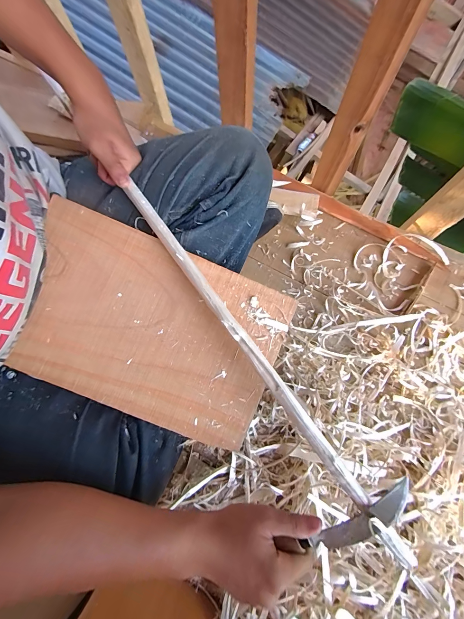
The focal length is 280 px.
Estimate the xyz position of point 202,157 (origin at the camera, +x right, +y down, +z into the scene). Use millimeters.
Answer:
(-35, -182, 339)

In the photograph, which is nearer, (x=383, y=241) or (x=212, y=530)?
(x=212, y=530)

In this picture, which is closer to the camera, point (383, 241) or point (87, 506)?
point (87, 506)

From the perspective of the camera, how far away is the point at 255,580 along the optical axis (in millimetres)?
267

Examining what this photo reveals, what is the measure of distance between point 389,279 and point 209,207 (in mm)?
376

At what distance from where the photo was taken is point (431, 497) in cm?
41.5

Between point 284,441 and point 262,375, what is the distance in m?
0.237

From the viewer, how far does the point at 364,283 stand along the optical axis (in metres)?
0.525

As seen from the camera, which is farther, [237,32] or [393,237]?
[393,237]

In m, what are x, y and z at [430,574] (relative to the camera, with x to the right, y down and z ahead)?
(0.287, 0.381, 0.412)

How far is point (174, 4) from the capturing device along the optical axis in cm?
162.6

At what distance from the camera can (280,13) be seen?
175.5cm

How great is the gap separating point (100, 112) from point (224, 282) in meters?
0.247

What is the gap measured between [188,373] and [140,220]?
0.202m

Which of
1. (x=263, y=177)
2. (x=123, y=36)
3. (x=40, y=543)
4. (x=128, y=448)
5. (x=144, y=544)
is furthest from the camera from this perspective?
(x=123, y=36)

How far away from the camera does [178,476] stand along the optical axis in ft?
1.569

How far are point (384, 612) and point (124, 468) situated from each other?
1.379 ft

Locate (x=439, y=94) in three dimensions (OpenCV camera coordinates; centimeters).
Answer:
(44.8, -46.6, 59.8)

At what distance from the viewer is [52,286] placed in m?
0.340

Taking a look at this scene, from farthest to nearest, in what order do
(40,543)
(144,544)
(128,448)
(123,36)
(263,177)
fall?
(123,36) → (263,177) → (128,448) → (144,544) → (40,543)

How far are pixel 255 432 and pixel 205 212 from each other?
1.186ft

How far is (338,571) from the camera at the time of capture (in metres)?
0.403

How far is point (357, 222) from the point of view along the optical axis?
0.547 metres
